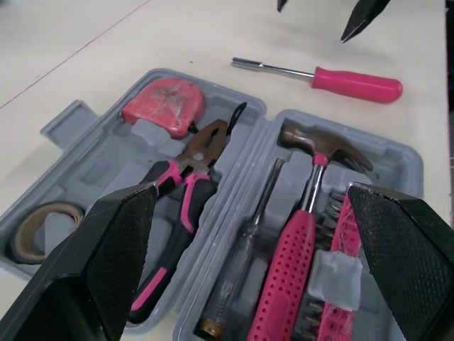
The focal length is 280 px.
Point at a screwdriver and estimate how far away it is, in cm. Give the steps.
Pixel: (371, 88)
Endpoints: (231, 64), (401, 93)
Size in pixels = sqrt((401 - 231)^2 + (93 - 64)^2) = 172 px
Real size: about 17.2 cm
Distance = focal length * real size / size in pixels = 280 * 17.2 / 172 = 28.0 cm
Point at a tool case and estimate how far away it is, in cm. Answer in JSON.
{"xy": [109, 153], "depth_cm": 21.7}
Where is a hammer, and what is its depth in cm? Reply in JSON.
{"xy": [281, 296], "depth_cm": 15.6}
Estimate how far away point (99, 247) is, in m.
0.061
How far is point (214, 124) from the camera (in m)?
0.232
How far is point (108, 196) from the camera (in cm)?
8.0
